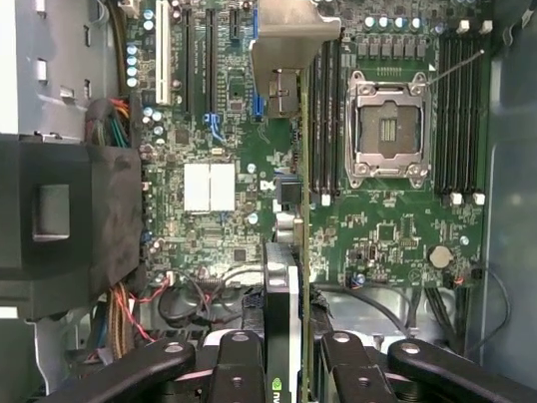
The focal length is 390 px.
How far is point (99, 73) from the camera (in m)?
0.30
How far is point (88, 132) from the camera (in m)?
0.28
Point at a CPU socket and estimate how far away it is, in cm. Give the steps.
Position in the image: (386, 117)
Edges: (386, 176), (387, 82)
Apparent size = sqrt((387 - 386)**2 + (176 - 82)**2) = 94 px
Actual size ~ 8.2 cm
Depth = focal length * actual size / apparent size = 390 * 8.2 / 94 = 34.0 cm
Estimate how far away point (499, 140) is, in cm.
33.8
